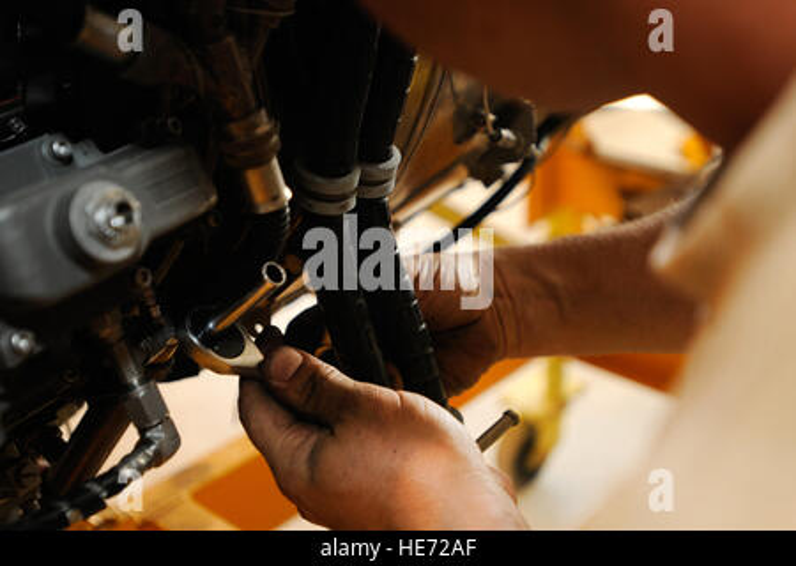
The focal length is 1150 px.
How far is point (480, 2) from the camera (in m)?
0.535
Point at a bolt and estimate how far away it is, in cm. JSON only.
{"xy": [114, 220], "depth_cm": 55.5}
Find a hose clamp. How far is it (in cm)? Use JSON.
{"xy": [379, 175], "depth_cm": 69.6}
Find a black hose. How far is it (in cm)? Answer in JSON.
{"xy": [375, 213], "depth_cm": 71.6}
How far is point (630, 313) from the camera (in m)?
0.924
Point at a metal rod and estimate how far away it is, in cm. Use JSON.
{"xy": [248, 299], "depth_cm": 65.8}
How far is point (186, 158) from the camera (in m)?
0.605
